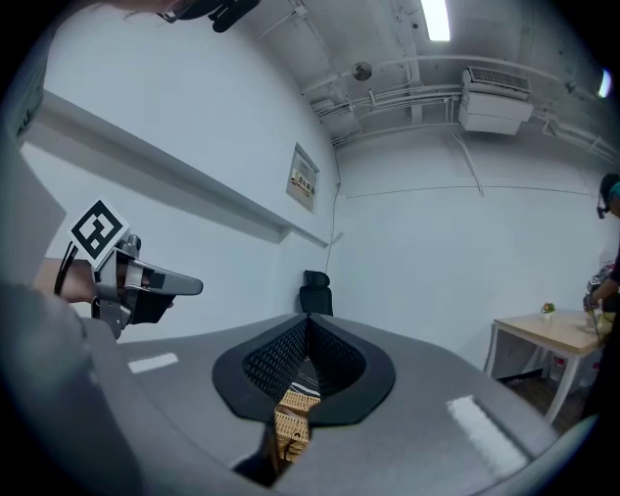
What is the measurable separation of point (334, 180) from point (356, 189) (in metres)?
0.317

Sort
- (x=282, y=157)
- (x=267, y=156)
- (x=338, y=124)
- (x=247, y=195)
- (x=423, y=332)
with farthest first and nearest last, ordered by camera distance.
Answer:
1. (x=338, y=124)
2. (x=423, y=332)
3. (x=282, y=157)
4. (x=267, y=156)
5. (x=247, y=195)

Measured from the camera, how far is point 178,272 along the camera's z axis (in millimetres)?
574

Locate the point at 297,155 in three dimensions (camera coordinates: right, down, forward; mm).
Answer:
(-120, -857, 1222)

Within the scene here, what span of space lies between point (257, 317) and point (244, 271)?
0.364 metres

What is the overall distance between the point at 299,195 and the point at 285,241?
433 millimetres

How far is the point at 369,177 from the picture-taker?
1.683 m

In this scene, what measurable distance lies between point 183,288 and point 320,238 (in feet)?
4.475

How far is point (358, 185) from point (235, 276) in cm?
170.5

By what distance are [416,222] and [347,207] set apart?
0.818 meters

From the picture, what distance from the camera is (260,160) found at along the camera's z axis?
81.4cm

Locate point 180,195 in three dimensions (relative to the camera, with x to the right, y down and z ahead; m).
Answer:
(-0.645, -0.255, 0.570)

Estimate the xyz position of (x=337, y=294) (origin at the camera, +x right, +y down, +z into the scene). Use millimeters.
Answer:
(305, 520, 1593)

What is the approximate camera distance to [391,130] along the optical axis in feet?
5.020

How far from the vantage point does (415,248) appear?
4.217 feet

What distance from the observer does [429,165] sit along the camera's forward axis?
4.306 feet

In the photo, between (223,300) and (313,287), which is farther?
(313,287)

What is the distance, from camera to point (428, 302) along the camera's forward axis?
43.92 inches

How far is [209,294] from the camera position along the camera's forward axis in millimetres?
710

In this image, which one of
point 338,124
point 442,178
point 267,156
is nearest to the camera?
point 267,156

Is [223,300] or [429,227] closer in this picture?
[223,300]

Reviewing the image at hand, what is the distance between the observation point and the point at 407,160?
4.779 feet
